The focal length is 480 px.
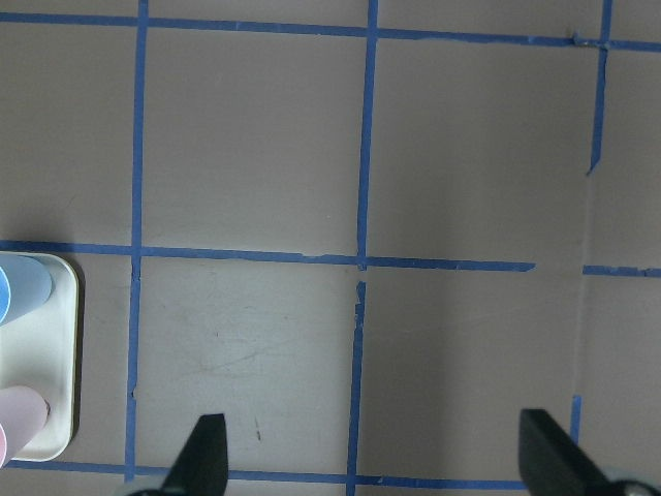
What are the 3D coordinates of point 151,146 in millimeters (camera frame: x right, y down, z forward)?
(-192, -109, 504)

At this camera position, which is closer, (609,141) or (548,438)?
(548,438)

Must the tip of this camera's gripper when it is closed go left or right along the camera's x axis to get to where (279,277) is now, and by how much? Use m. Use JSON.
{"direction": "left", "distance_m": 0.070}

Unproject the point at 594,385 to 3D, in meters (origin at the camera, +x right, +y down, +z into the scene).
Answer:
(0.283, 0.148, 0.518)

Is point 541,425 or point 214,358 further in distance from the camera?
point 214,358

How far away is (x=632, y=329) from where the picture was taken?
516 mm

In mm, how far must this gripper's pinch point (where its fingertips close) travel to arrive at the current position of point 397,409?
380

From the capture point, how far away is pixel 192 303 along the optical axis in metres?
0.51

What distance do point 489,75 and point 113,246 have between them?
43.6 centimetres

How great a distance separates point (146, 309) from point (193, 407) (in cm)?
11.8

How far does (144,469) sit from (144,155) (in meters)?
0.34

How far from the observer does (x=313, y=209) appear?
50.8 cm

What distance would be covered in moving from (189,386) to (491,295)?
339mm

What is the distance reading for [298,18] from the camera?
49.9cm

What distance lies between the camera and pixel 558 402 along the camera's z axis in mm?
519

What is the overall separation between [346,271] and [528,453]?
377 millimetres

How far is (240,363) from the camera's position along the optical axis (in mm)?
515

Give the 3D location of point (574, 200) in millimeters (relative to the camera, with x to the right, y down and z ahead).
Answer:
(257, -52, 510)

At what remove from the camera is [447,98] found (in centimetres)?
50.4

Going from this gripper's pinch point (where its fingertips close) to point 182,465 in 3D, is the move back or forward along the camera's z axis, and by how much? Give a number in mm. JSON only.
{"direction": "back", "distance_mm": 44}

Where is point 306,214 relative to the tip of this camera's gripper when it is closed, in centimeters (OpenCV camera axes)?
(-4.1, -9.5, 34.8)

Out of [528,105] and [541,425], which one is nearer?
[541,425]

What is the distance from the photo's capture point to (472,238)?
0.51 metres

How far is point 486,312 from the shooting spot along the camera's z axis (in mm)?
514

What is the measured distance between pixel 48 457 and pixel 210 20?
0.49m
